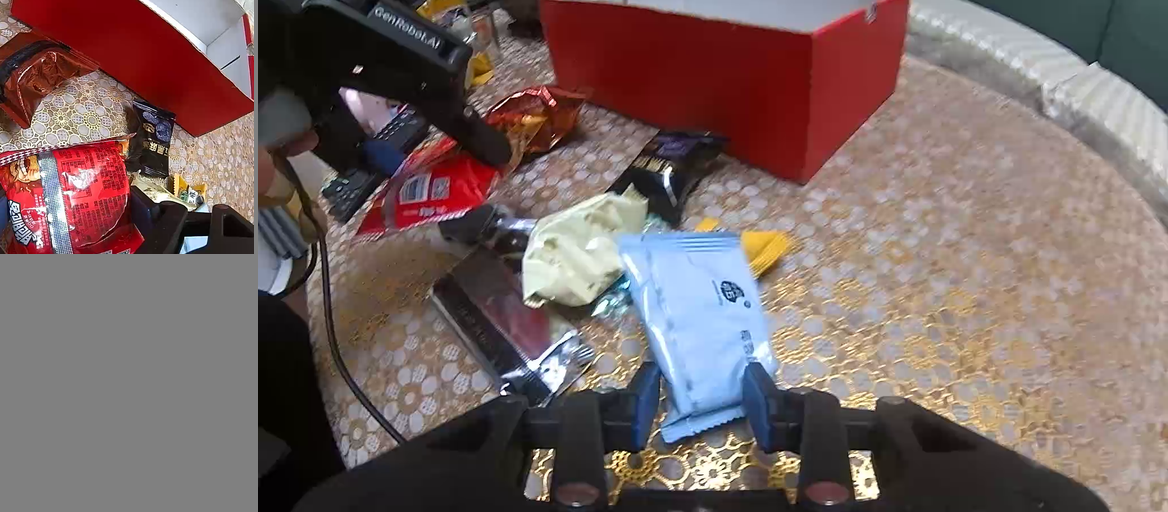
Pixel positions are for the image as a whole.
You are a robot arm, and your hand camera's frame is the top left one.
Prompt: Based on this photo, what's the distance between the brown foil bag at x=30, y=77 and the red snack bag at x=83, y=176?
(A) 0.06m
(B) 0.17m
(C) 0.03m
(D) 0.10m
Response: D

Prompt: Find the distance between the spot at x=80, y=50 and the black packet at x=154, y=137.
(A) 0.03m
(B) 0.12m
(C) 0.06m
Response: B

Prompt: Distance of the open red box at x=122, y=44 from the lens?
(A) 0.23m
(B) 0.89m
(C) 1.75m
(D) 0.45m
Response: A

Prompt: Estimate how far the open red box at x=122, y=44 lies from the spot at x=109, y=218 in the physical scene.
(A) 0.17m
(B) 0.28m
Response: A

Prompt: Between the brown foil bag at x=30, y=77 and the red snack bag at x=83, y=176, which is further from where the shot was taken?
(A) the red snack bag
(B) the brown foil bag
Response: B

